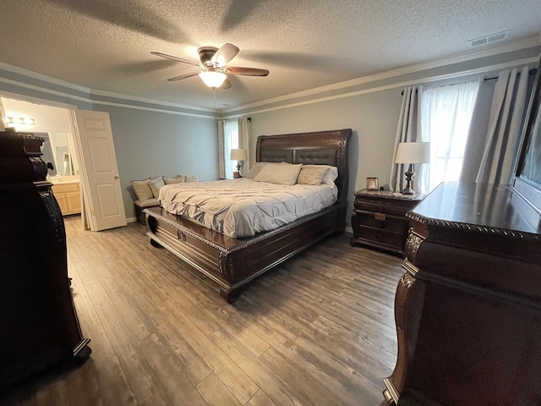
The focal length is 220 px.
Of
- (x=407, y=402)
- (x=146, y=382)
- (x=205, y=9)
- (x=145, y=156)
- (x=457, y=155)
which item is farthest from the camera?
(x=145, y=156)

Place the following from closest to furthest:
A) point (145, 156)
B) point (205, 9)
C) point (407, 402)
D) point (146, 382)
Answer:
point (407, 402) < point (146, 382) < point (205, 9) < point (145, 156)

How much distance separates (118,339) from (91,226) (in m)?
3.32

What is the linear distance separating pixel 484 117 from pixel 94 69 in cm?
500

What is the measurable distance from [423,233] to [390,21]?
2.04m

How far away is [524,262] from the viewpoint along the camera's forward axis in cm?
71

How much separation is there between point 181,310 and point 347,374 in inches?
56.8

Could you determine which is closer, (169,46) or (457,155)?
(169,46)

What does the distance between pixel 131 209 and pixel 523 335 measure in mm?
5512

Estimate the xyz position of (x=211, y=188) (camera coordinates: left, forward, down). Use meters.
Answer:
(0.83, 3.04, -0.21)

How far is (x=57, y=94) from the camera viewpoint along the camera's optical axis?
3416 mm

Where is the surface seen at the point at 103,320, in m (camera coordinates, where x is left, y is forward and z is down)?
(1.44, 1.86, 1.02)

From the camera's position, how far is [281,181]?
3623mm

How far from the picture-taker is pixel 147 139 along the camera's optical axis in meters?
4.71

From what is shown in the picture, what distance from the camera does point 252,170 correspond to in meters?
4.45

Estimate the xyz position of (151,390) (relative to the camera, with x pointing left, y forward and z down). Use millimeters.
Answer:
(716, 1301, 1128)

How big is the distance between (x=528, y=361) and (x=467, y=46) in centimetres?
304

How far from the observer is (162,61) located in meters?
2.70

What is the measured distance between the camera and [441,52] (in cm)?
250

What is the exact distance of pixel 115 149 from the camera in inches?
169

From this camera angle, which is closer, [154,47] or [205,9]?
[205,9]

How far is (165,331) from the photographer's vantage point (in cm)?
174

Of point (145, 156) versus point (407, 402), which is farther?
point (145, 156)
